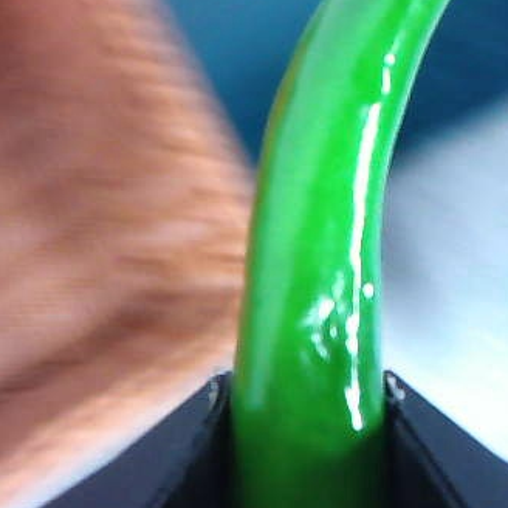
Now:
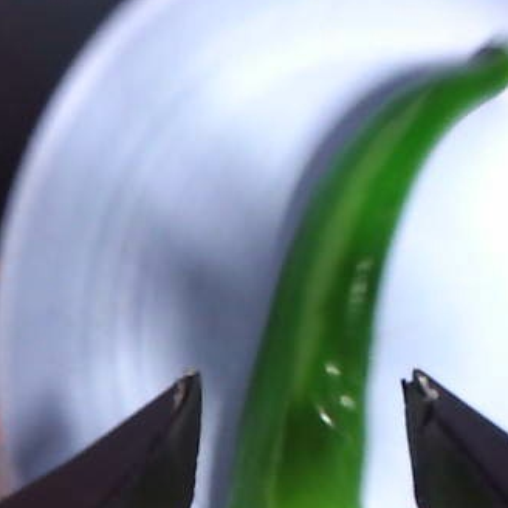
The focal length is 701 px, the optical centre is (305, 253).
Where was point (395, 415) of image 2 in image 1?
on the gripper
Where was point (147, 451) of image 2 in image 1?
on the gripper
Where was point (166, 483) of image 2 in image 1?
on the gripper
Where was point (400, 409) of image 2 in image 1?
on the gripper
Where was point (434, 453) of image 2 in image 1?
on the gripper
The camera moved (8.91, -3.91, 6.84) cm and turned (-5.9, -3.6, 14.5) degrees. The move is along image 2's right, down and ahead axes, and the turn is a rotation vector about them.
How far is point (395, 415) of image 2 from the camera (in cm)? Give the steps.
In image 1: it moves with the camera, so can't triangulate
Depth by eye ≈ 11.6 cm
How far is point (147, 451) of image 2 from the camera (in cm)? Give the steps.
In image 1: it moves with the camera, so can't triangulate
Depth by eye ≈ 9.9 cm
